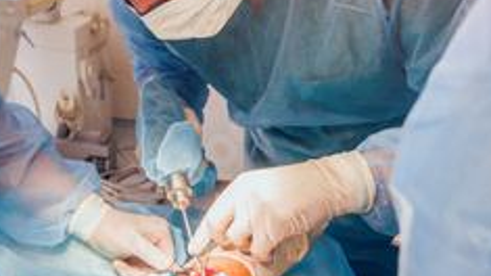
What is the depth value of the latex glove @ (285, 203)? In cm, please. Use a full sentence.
Seen from the camera, the latex glove @ (285, 203) lies at a depth of 64.4 cm.

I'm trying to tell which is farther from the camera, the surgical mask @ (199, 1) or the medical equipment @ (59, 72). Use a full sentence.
Comparing the medical equipment @ (59, 72) and the surgical mask @ (199, 1), the more distant object is the medical equipment.

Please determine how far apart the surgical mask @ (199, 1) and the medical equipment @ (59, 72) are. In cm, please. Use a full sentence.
The surgical mask @ (199, 1) and the medical equipment @ (59, 72) are 65.1 cm apart.

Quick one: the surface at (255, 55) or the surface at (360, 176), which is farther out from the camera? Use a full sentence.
Of the surface at (360, 176) and the surface at (255, 55), the one farther from the camera is the surface at (255, 55).

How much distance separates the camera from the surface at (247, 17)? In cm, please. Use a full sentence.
The surface at (247, 17) sits 75.1 cm from the camera.

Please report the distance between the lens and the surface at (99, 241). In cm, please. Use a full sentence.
Relative to the camera, the surface at (99, 241) sits at a depth of 74.4 cm.

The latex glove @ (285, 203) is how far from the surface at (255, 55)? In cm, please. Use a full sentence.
As the crow flies, the surface at (255, 55) to the latex glove @ (285, 203) is 22.0 cm.

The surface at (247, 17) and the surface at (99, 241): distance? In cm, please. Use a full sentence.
The Euclidean distance from the surface at (247, 17) to the surface at (99, 241) measures 30.2 cm.

